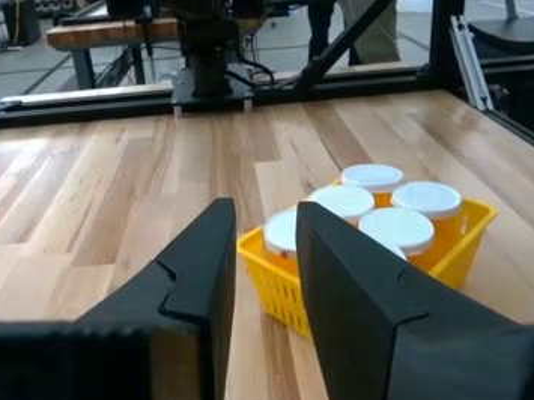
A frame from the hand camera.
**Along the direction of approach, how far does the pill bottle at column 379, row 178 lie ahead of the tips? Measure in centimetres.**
23.5 centimetres

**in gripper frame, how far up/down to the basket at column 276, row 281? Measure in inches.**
down by 5.3 inches

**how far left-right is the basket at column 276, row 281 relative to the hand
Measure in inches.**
right by 0.8 inches

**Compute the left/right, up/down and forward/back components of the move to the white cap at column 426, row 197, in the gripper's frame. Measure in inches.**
right by 5.0 inches, down by 3.7 inches and forward by 8.1 inches

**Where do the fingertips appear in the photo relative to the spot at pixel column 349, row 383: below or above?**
above

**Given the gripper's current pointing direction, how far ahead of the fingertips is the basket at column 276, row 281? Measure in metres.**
0.166 metres

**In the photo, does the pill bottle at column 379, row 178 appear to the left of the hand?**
nope

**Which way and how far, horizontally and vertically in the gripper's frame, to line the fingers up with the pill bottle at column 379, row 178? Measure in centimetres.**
right by 10.2 centimetres and down by 9.3 centimetres

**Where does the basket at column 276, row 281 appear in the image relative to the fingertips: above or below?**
below

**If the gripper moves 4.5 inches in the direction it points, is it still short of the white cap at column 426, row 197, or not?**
yep

